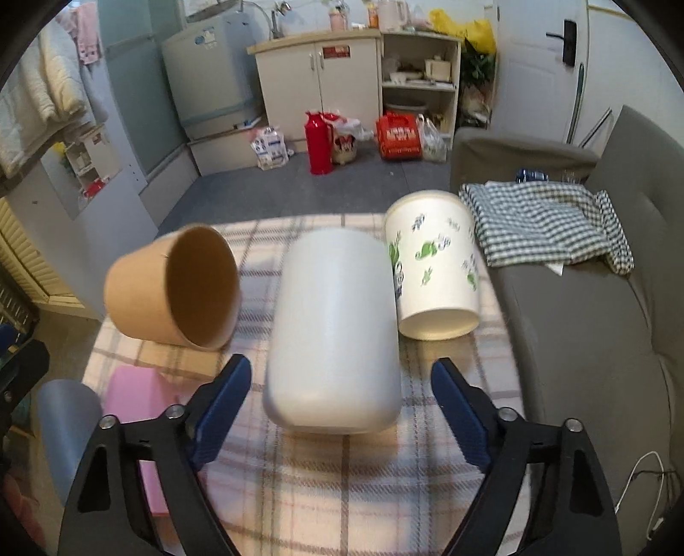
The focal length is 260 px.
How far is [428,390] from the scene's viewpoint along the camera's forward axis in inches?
6.00

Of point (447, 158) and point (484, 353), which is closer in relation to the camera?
point (484, 353)

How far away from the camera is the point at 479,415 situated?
0.223ft

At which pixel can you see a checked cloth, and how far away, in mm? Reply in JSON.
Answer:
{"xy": [543, 218], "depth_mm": 493}

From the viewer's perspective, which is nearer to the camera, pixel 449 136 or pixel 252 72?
pixel 252 72

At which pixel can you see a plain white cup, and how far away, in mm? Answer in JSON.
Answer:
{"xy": [334, 329], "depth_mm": 112}

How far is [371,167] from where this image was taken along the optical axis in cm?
135.5

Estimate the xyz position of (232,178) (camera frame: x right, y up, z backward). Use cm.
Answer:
(-68.9, 68.2, -145.2)

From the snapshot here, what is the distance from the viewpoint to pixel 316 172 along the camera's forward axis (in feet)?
4.406

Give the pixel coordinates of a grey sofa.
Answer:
(589,333)

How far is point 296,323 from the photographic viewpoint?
4.63 inches

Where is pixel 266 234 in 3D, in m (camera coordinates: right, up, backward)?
(-0.077, 0.053, -0.256)

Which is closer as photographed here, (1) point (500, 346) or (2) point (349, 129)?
(1) point (500, 346)

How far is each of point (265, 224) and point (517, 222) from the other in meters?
0.558

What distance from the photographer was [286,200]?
47.61 inches

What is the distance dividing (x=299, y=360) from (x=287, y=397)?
1.7 cm

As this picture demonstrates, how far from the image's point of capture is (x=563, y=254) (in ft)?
1.454

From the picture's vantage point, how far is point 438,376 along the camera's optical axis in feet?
0.335

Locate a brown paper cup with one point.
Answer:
(171, 286)

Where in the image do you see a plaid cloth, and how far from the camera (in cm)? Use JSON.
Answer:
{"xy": [325, 480], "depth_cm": 12.4}

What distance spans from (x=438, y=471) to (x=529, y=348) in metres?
0.363

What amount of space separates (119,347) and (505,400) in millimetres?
329
